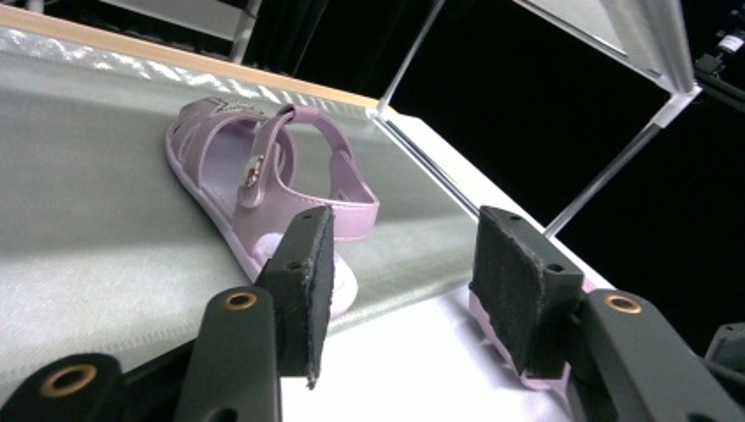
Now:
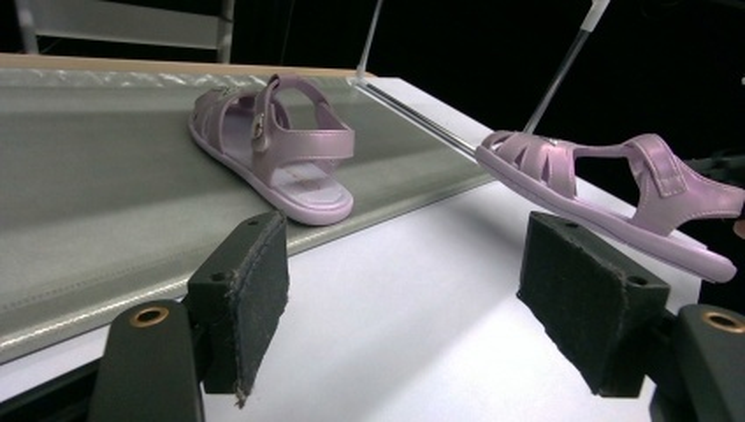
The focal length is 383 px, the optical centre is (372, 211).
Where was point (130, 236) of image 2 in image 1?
[17, 306]
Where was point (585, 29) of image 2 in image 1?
[657, 123]
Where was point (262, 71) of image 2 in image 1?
[274, 80]
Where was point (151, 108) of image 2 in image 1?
[125, 103]
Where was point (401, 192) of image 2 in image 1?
[413, 273]
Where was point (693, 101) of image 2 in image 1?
[701, 202]
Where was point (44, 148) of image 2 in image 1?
out of view
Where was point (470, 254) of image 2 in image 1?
[487, 377]
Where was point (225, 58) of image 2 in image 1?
[240, 52]
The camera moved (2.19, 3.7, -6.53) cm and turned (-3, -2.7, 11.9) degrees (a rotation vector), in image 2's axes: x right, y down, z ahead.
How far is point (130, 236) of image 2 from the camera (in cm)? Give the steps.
In image 1: (17, 306)
Lens distortion: small
With the camera's turn undone = (17, 306) rotated by (3, 2.7, -11.9) degrees = (77, 347)
Parallax in y = 347 - 236 = 111 px
Pixels from centre = 347 - 211 = 136 px
Depth = (focal length × move down - pixels from centre × move ahead) / parallax = (383 × 3.7 - 136 × (-6.53)) / 111 = (1417.1 - (-888.08)) / 111 = 2305.18 / 111 = 20.8 cm
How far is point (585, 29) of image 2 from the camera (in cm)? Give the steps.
In image 1: (657, 123)
Lens distortion: small
With the camera's turn undone = (657, 123) rotated by (3, 2.7, -11.9) degrees = (663, 36)
Parallax in x = 663 - 585 = 78 px
Pixels from centre = 663 - 372 = 291 px
Depth = (focal length × move right - pixels from centre × move ahead) / parallax = (383 × 2.19 - 291 × (-6.53)) / 78 = (838.77 - (-1900.23)) / 78 = 2739 / 78 = 35.1 cm
